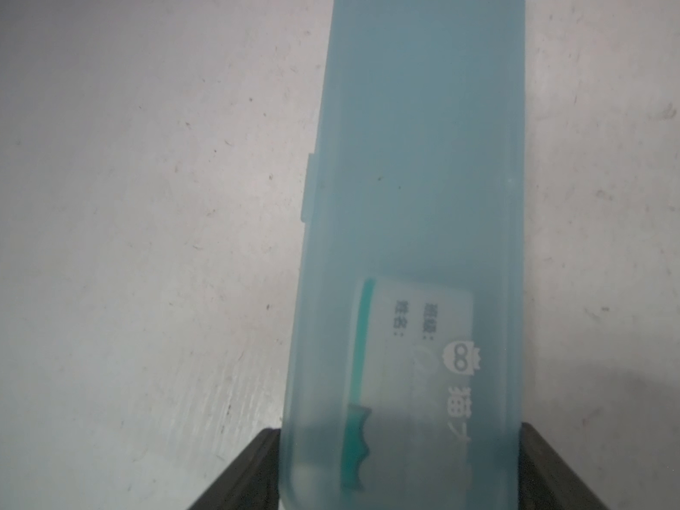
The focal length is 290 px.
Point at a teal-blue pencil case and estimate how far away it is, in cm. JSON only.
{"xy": [416, 179], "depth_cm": 11.3}
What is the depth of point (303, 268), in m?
0.118
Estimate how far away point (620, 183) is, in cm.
10.3
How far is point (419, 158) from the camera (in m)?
0.115
